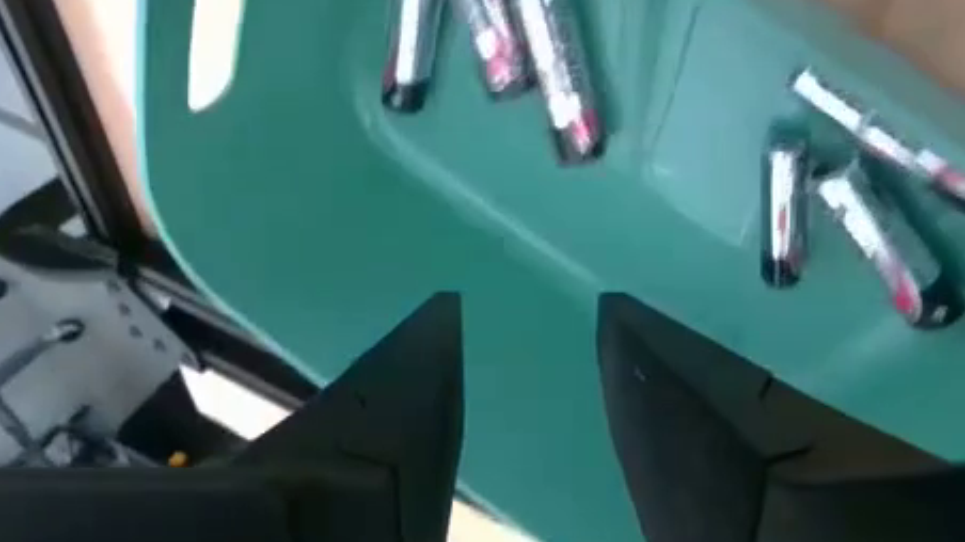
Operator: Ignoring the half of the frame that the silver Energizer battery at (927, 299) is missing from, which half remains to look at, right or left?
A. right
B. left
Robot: A
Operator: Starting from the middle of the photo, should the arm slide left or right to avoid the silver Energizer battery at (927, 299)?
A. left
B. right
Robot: A
